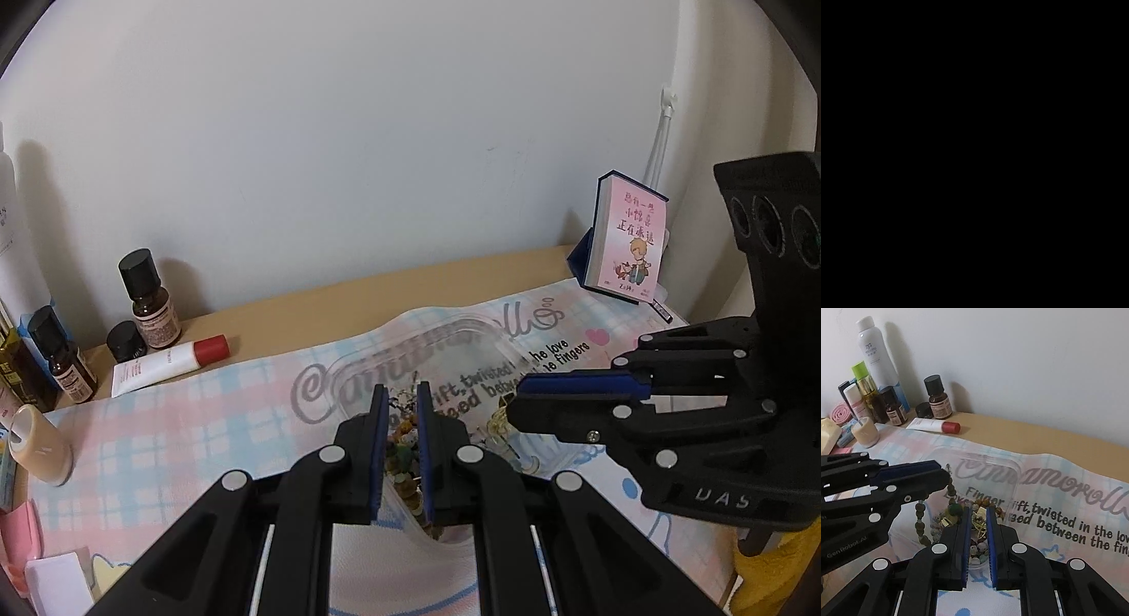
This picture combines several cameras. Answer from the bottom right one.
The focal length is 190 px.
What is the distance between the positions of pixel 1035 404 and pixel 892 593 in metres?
0.307

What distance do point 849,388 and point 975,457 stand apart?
12.71 inches

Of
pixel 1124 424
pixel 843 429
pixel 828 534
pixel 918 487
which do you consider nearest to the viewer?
pixel 828 534

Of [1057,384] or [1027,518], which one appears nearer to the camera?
[1027,518]

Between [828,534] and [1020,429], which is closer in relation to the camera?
[828,534]

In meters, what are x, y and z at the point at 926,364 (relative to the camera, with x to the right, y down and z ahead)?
(-0.096, -0.191, 0.330)

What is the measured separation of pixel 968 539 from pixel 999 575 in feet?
0.087

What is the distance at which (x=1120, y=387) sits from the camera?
19.4 centimetres

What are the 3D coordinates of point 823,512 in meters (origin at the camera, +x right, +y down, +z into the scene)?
(-0.089, 0.029, 0.082)

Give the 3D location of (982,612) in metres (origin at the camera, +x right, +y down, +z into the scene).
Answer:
(0.006, 0.135, 0.131)

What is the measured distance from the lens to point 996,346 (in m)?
0.250

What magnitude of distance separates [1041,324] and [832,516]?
29.9cm

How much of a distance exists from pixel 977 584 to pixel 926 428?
26.2 centimetres

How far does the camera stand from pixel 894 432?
34.8 centimetres

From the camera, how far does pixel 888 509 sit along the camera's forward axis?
0.104m

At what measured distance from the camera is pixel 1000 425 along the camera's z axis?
31.2 cm

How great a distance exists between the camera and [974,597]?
0.144m

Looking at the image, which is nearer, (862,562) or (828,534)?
(828,534)

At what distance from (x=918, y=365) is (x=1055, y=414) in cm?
27.8

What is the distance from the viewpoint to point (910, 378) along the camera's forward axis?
0.370m

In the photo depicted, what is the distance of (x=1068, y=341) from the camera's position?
0.639 ft

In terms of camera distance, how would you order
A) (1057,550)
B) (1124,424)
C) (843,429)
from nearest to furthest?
(1057,550) → (1124,424) → (843,429)

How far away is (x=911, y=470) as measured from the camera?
146mm
